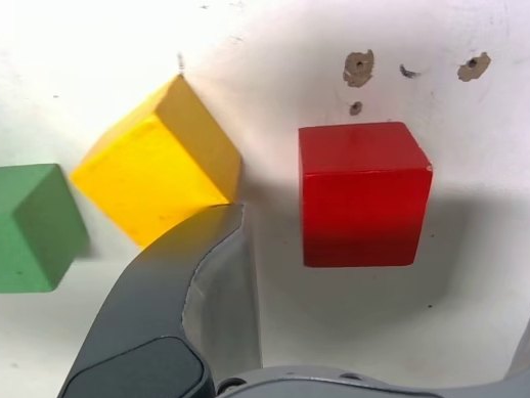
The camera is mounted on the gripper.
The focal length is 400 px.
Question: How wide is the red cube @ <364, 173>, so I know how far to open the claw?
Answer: ~4.0 cm.

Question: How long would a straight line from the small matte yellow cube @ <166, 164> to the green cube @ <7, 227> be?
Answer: ~6.9 cm.

